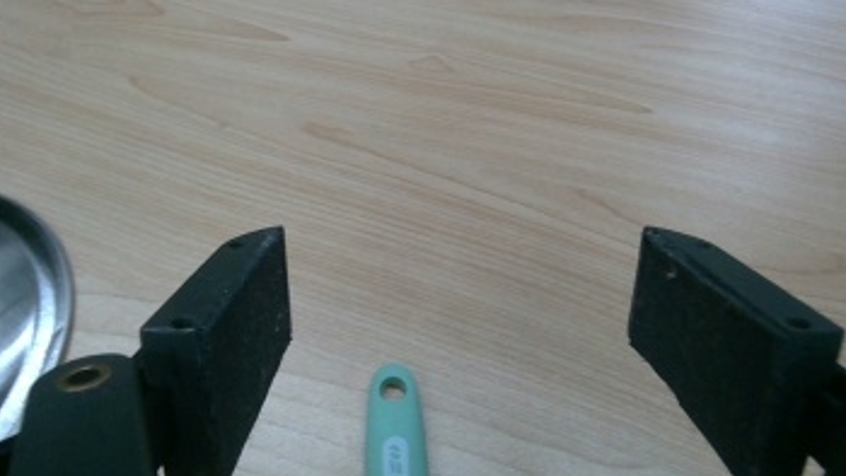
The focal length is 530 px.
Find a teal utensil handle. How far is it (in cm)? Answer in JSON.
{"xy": [402, 411], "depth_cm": 15.3}
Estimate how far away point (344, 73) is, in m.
0.247
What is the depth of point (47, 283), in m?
0.180
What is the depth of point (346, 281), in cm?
18.6
